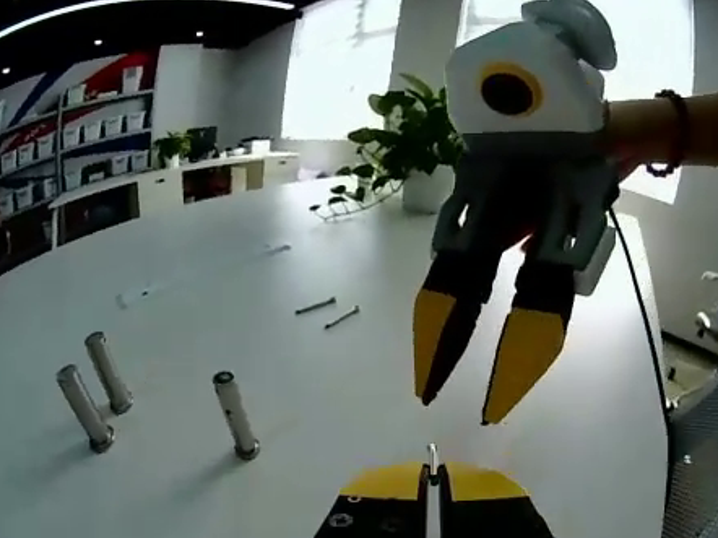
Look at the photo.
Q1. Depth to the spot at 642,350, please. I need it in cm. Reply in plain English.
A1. 28.9 cm from the camera.

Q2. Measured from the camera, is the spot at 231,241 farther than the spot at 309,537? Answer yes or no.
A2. Yes

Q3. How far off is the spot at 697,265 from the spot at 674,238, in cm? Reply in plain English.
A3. Just about 24.6 cm.

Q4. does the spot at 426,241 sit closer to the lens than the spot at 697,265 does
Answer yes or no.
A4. Yes

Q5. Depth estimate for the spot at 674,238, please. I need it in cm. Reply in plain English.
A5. The depth is 147.1 cm.

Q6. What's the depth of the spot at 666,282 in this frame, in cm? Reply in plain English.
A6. Depth: 155.1 cm.

